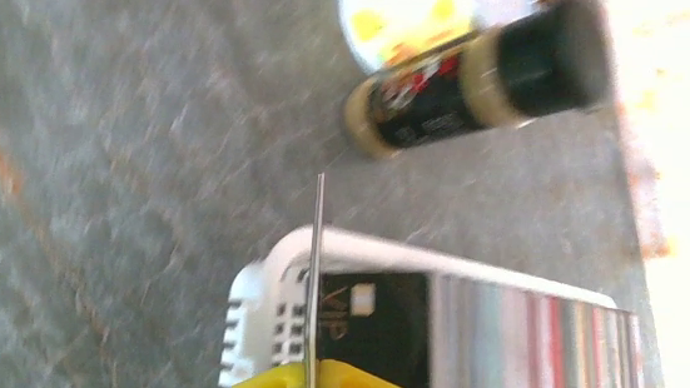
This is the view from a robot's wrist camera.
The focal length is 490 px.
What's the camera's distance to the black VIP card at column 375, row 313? Around 0.180 m.
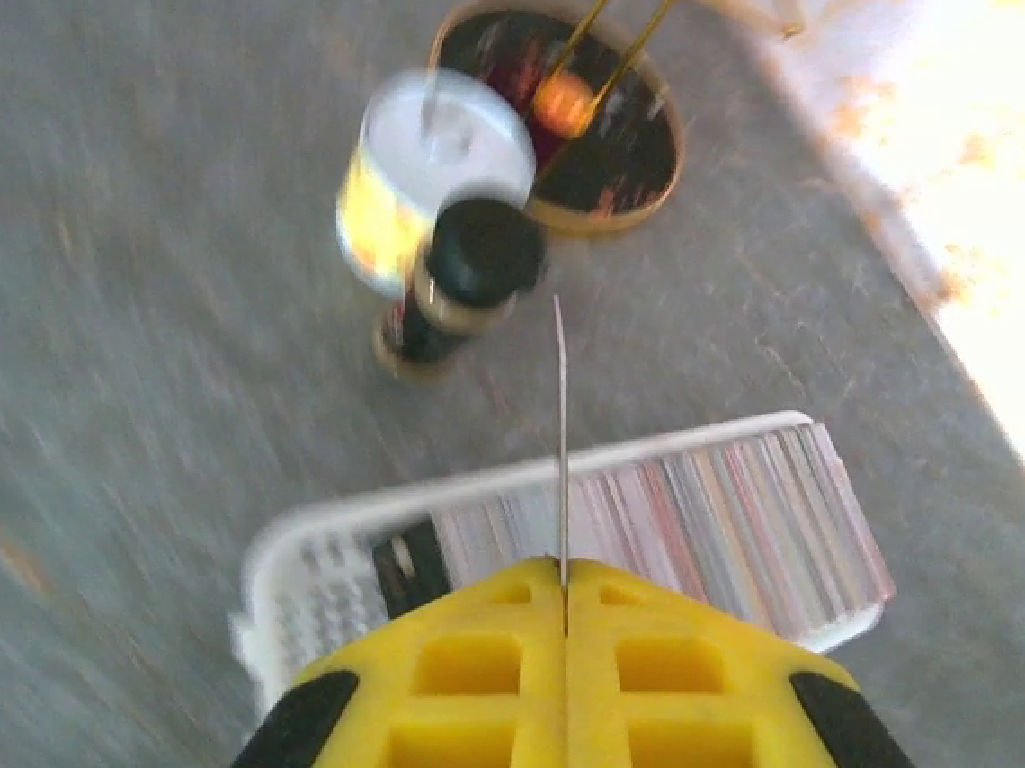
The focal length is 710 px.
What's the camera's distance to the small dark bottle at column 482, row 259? Around 0.234 m.
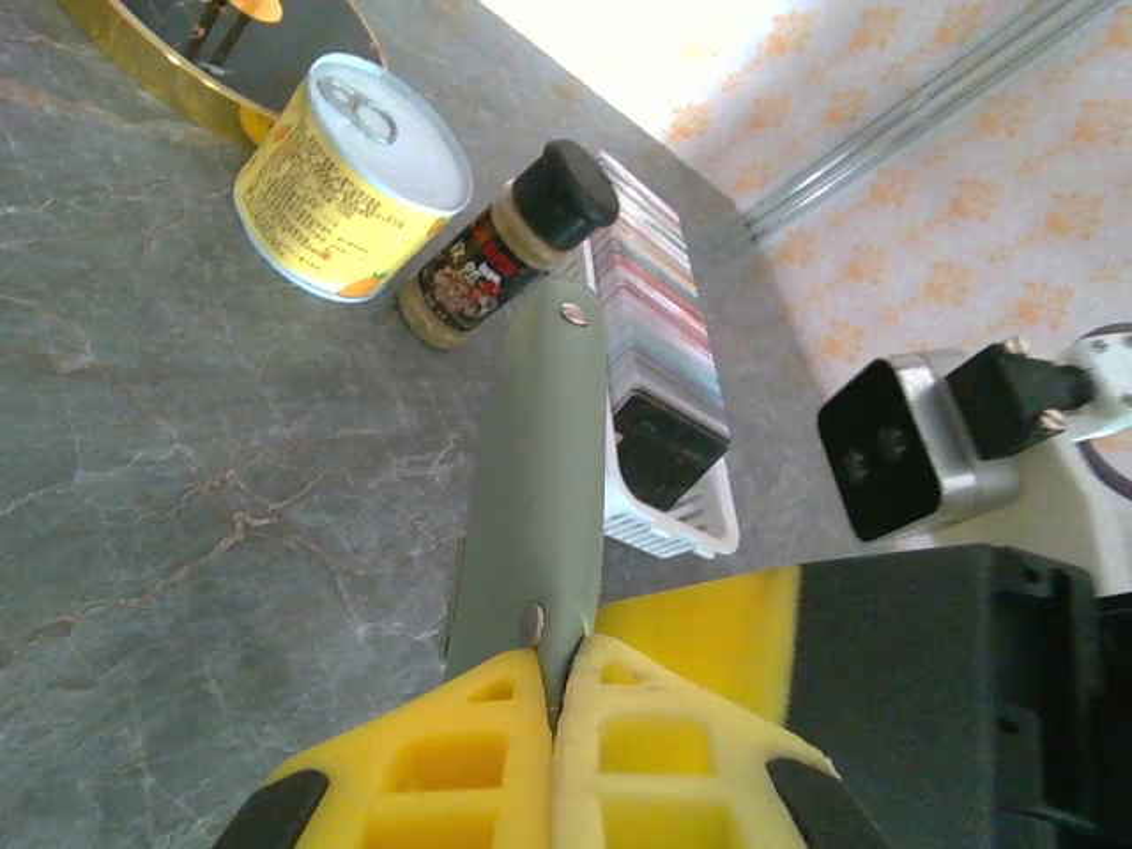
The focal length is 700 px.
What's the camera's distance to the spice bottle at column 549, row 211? Around 0.273 m.
